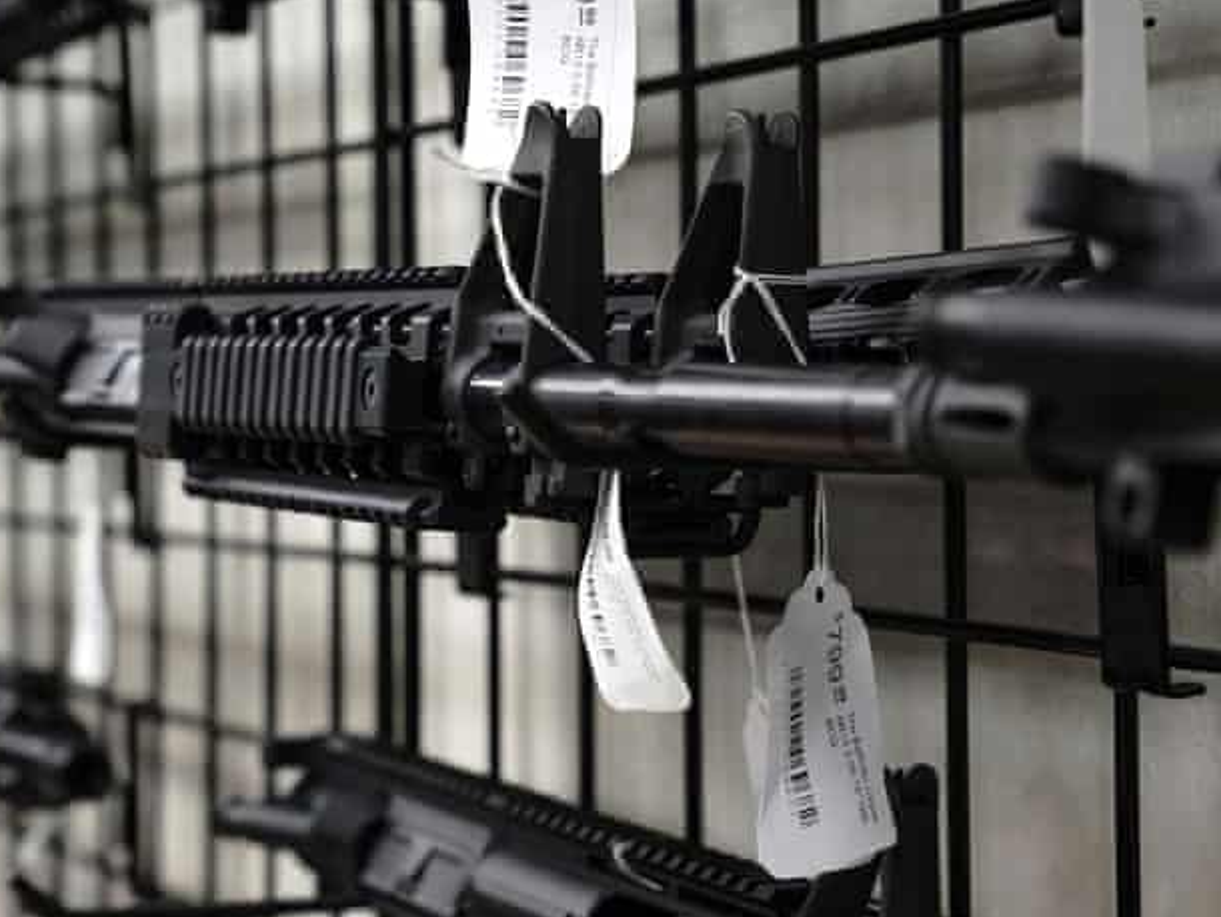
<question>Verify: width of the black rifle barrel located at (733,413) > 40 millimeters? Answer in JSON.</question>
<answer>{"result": false}</answer>
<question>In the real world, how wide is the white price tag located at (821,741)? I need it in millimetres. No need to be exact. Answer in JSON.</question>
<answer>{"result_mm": 26}</answer>
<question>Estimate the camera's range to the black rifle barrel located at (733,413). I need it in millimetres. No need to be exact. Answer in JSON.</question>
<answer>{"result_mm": 569}</answer>
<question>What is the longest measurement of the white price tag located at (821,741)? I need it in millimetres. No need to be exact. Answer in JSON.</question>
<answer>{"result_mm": 74}</answer>
